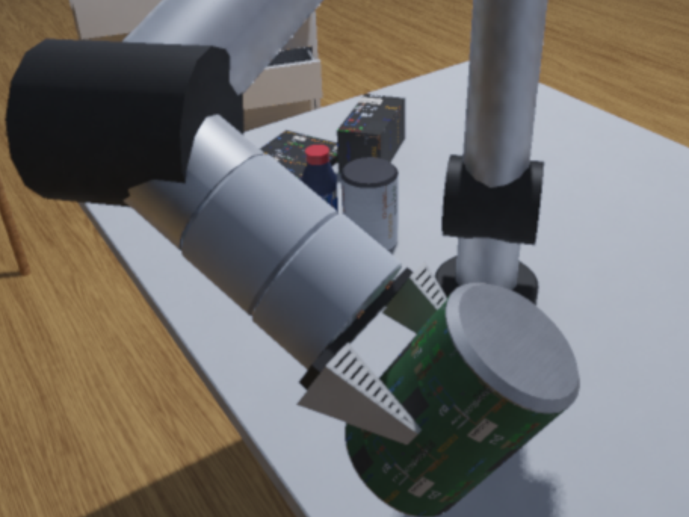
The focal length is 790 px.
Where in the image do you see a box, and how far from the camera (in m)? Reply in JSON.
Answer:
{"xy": [372, 129], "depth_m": 1.168}

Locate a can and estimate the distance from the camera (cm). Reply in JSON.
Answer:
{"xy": [466, 399], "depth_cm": 35.6}

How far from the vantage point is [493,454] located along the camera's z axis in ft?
1.23

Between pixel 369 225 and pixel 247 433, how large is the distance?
0.33 meters

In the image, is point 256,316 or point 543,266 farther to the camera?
point 543,266

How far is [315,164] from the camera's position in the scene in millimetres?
994

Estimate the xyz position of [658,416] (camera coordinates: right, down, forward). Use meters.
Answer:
(0.310, 0.156, 0.802)

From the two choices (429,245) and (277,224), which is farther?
(429,245)

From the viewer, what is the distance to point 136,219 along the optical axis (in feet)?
3.70

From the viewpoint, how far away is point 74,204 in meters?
2.40

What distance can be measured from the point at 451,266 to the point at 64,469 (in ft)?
3.35

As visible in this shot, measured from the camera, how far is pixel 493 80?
773 mm

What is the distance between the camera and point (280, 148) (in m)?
1.25

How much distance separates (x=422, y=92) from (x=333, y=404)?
1141 millimetres

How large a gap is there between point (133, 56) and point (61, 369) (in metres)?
1.56

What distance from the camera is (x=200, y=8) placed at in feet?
1.40

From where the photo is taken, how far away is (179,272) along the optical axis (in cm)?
102.0

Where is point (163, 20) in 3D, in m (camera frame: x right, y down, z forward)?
(-0.100, -0.131, 0.425)
